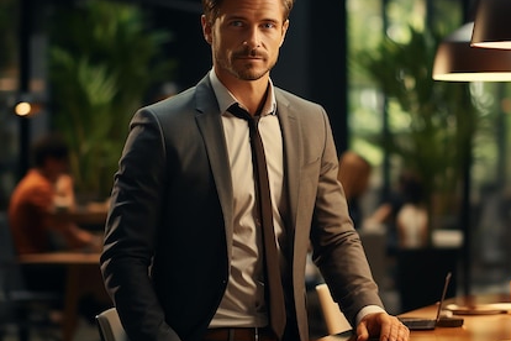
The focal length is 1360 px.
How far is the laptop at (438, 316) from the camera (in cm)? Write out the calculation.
Edges: (399, 320), (451, 272)
Real span: about 18.7 cm
Span in the image = sqrt((451 - 399)^2 + (320 - 272)^2) = 71 px
Distance from the camera = focal length * real span / span in the image = 1360 * 18.7 / 71 = 358.2 cm
